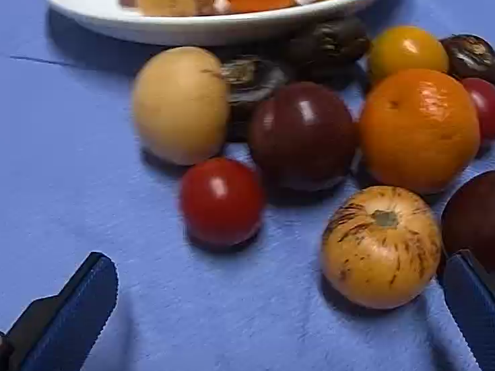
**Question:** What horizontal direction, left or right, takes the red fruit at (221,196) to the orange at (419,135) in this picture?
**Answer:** right

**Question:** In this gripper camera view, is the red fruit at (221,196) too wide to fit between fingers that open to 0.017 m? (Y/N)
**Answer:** Y

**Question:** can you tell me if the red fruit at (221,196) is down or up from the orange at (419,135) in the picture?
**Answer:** down

